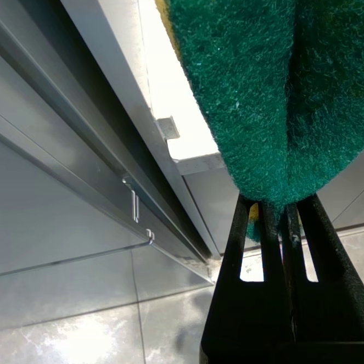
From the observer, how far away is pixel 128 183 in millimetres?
385

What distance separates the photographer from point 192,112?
387mm

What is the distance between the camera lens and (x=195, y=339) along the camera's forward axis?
3.505 feet

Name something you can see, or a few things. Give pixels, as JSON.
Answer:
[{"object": "green scouring sponge", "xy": [311, 77]}]

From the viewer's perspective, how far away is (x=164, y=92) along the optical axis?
39.3 centimetres
